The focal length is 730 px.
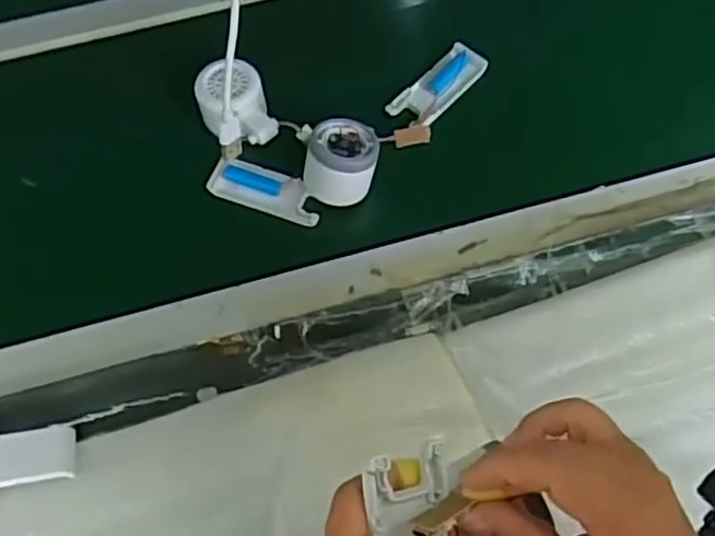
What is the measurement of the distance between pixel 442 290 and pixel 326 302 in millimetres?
96

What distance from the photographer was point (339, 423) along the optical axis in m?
0.55

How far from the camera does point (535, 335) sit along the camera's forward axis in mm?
574

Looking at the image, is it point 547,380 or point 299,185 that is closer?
point 547,380

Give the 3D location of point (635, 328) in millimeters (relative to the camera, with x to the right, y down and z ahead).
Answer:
(222, 48, 578)

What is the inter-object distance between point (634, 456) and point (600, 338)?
0.26 m

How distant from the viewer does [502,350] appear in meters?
0.57

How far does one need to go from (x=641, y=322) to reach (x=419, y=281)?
0.590 ft

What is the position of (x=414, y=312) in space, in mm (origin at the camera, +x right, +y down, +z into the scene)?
(47, 36, 591)

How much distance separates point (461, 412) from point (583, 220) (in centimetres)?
20.1

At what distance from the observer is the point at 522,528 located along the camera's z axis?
308 millimetres

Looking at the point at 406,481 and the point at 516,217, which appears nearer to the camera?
the point at 406,481

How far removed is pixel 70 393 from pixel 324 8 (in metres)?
0.45

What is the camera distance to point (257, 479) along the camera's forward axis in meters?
0.54

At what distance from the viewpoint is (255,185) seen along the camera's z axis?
63.7 cm

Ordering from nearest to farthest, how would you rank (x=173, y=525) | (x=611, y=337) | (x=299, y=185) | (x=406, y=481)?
(x=406, y=481)
(x=173, y=525)
(x=611, y=337)
(x=299, y=185)

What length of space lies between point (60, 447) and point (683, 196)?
54.4 cm

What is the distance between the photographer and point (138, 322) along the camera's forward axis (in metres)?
0.60

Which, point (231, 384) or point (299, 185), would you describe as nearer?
point (231, 384)

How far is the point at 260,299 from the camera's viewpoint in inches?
23.47

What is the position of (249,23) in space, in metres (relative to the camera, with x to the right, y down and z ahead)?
(-0.113, -0.257, 0.763)

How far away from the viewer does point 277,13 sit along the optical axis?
2.478ft

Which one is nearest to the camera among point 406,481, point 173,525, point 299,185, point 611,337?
point 406,481
